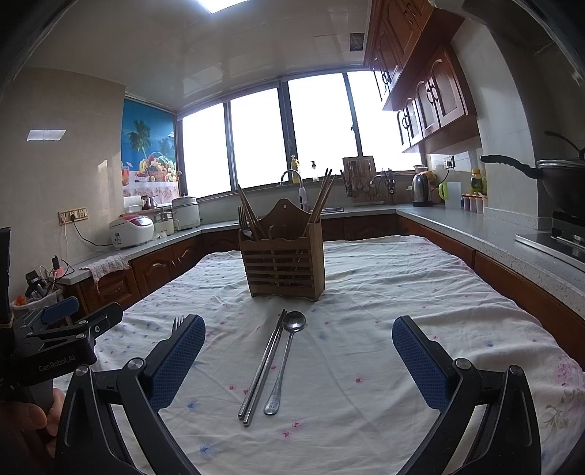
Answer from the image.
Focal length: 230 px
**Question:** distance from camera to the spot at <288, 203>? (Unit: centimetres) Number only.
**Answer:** 43.8

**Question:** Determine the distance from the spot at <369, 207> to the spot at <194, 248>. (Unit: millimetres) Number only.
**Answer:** 1304

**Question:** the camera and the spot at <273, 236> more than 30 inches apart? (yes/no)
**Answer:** No

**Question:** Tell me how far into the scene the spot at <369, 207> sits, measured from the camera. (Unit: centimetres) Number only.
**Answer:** 152.8

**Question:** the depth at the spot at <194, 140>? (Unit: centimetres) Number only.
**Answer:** 219.7

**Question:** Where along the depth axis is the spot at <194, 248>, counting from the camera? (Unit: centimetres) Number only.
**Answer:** 153.5

